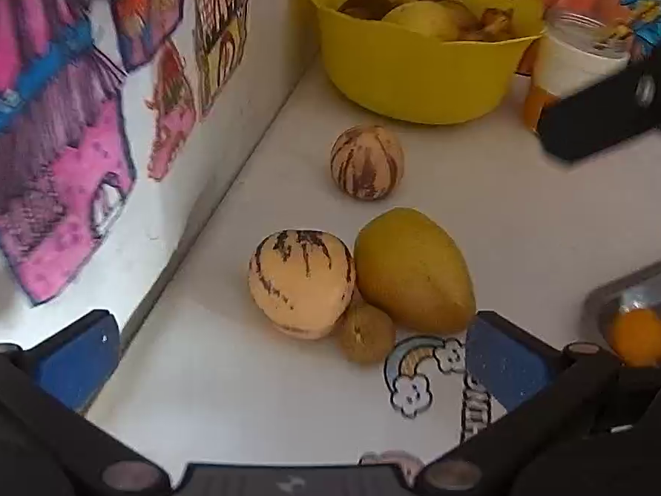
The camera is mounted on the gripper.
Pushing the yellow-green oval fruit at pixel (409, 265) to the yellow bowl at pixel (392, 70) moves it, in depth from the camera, farther
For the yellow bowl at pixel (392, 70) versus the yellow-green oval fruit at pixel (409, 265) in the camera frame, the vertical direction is up.
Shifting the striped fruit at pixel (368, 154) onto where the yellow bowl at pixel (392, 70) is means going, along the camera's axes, 0.026 m to the right, 0.065 m up and 0.052 m forward.
